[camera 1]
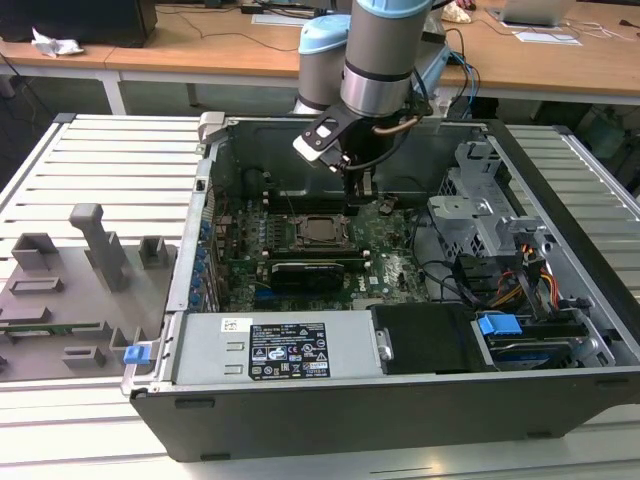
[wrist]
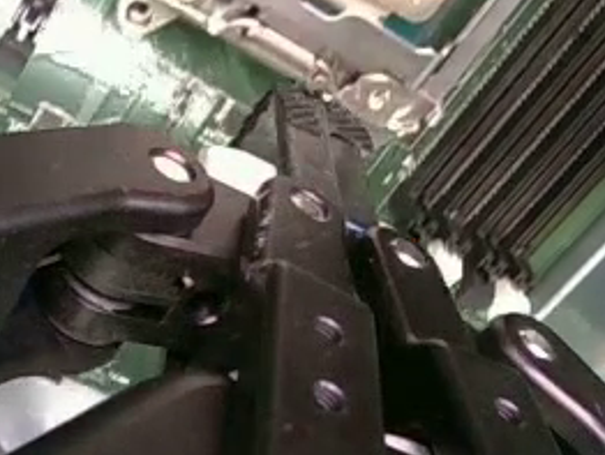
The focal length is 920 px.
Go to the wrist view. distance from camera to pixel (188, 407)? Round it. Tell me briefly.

It's about 8 cm away.

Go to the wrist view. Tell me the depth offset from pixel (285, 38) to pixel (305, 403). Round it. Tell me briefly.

-11 cm, approximately.

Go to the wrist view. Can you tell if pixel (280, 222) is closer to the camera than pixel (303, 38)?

Yes.

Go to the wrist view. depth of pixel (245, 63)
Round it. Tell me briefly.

20 cm or so.

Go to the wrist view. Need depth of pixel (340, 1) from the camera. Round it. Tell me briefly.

Maybe 18 cm.

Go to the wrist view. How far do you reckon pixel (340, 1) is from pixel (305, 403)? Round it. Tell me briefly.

Around 12 cm, point to point.

